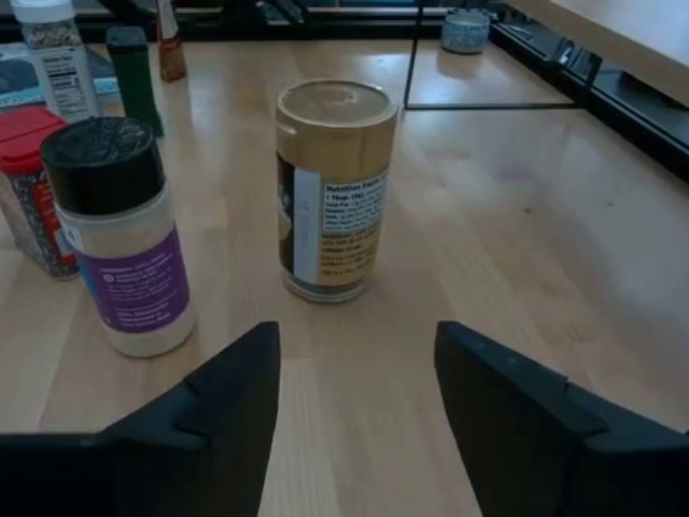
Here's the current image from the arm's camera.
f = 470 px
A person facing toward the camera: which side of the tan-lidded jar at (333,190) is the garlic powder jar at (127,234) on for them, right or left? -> right
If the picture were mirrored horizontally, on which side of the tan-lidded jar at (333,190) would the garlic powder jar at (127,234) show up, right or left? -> right
